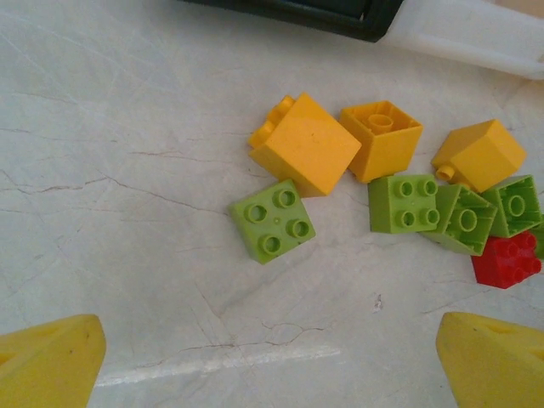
distance from fingertips to the lime lego:
2.8 inches
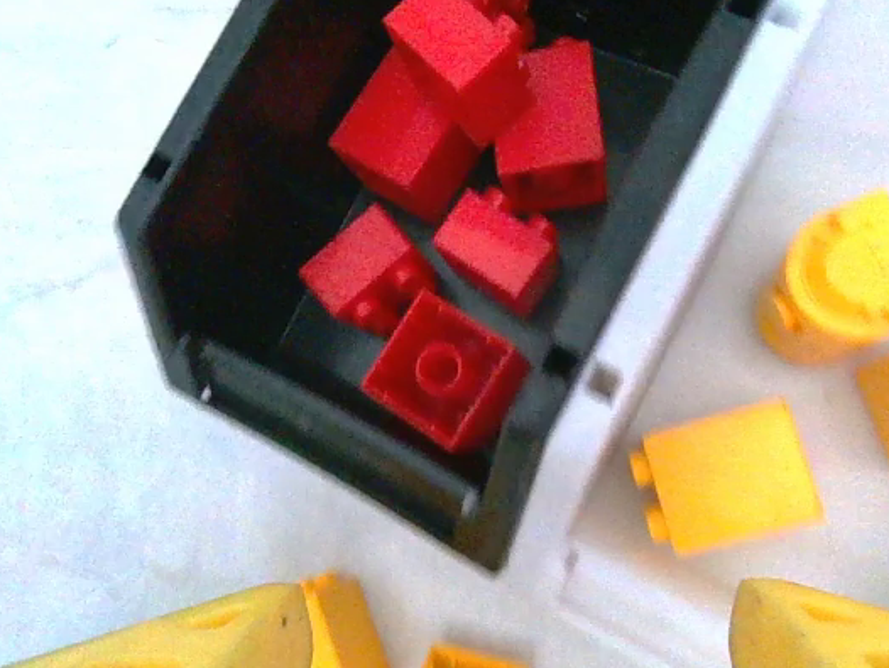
distance from fingertips to the black container at pixel (x=315, y=423):
4.4 inches
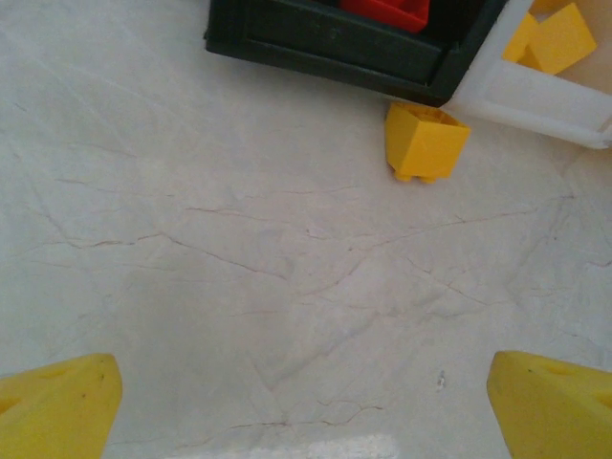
distance from fingertips to the white bin at pixel (x=536, y=100):
7.6 inches
